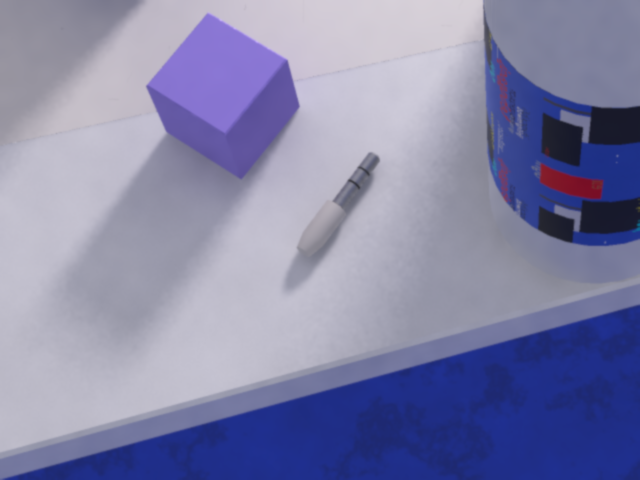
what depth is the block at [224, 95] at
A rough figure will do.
About 65 cm.
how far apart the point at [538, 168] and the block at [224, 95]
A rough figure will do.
About 15 cm.
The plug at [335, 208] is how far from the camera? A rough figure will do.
About 66 cm.
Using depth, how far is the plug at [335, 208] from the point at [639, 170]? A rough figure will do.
About 16 cm.
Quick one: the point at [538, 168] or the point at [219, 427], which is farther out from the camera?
The point at [219, 427].
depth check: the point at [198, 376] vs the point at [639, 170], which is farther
The point at [198, 376].
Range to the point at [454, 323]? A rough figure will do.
About 64 cm.
